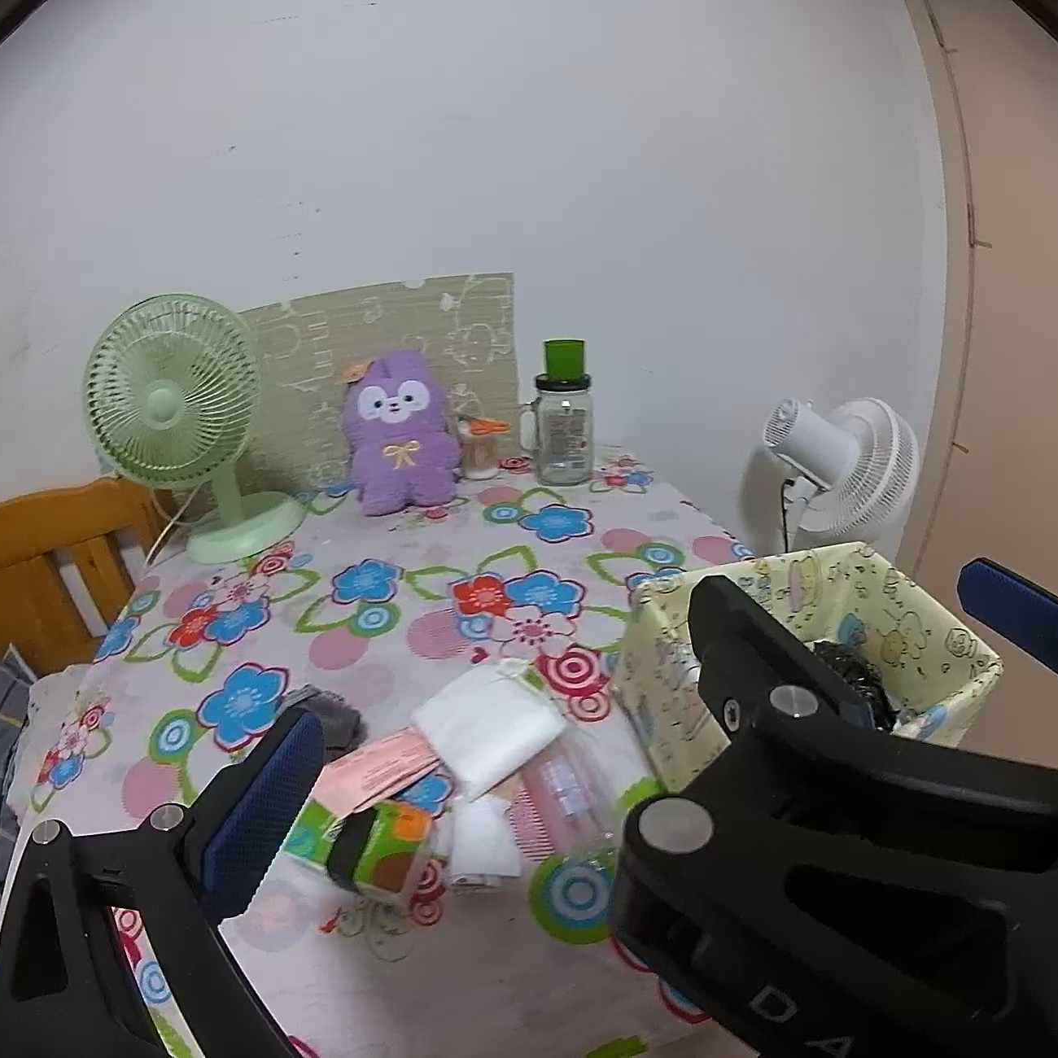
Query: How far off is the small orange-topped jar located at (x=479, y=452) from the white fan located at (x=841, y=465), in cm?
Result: 58.7 centimetres
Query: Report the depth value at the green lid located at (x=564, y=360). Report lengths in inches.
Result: 22.7 inches
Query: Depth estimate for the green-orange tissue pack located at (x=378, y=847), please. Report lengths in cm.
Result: 22.4 centimetres
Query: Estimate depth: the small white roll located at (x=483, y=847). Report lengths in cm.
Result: 22.8 centimetres
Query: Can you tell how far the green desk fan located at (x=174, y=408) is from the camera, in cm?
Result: 38.7 centimetres
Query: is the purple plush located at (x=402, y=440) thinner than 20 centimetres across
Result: yes
